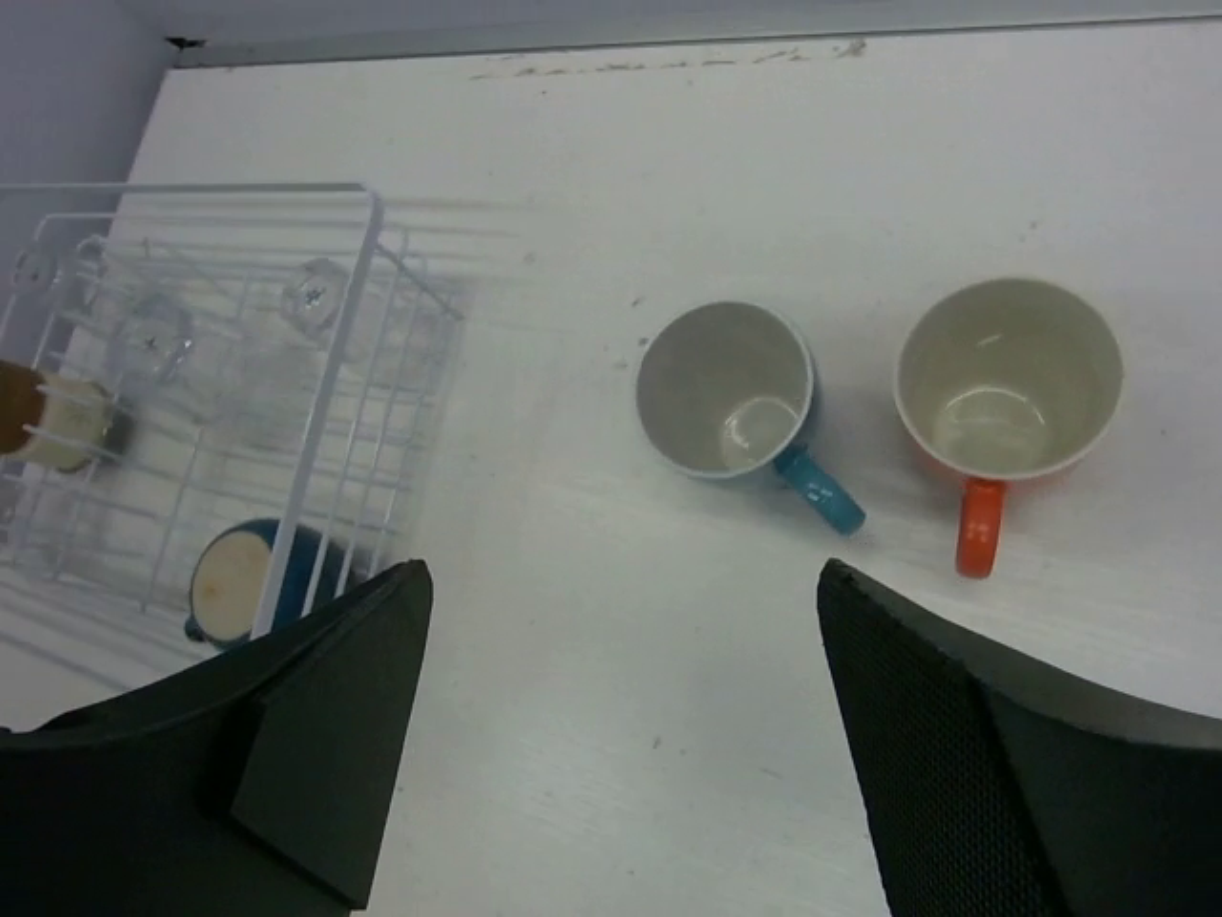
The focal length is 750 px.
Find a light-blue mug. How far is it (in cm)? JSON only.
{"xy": [728, 377], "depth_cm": 38.2}
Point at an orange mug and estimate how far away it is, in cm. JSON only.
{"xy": [1012, 367], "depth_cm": 34.5}
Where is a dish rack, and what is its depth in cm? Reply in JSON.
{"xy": [264, 335], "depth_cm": 57.7}
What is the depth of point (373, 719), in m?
0.115
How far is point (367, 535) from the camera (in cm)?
50.1
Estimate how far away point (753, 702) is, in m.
0.387
